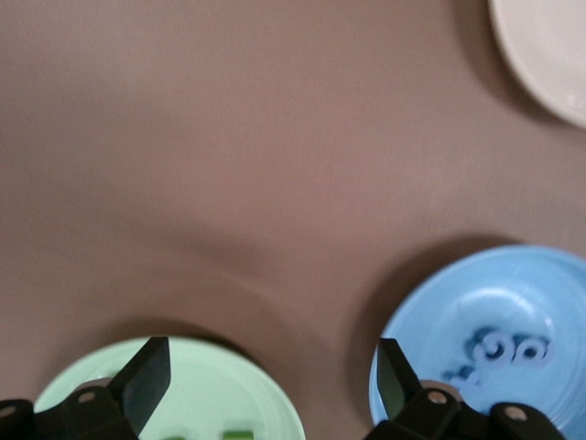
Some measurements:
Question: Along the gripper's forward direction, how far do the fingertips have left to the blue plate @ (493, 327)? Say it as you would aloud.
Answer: Ninety-nine millimetres.

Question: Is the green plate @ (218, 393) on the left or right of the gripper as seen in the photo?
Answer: Left.

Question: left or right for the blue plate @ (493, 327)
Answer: Right.

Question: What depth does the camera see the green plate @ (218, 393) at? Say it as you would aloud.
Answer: Two hundred sixty-seven millimetres.

